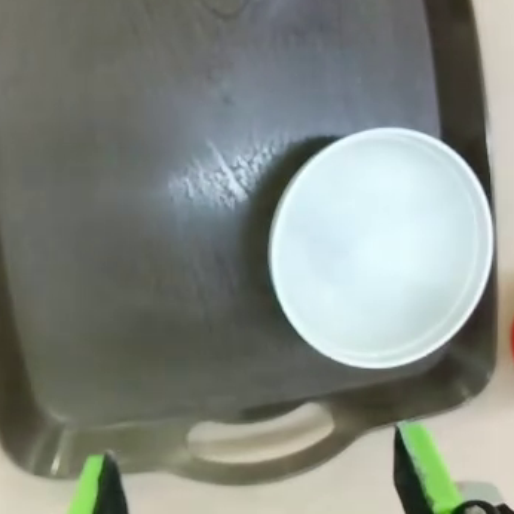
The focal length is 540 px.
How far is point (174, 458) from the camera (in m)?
0.275
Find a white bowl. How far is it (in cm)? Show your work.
Position in the image: (382, 226)
Edges: (381, 128), (381, 367)
Apparent span = 367 − 128 = 239 px
Physical span ≈ 11.3 cm
Distance = focal length × physical span / apparent span = 540 × 11.3 / 239 = 25.5 cm
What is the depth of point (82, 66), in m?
0.252
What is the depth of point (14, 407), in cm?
26.6
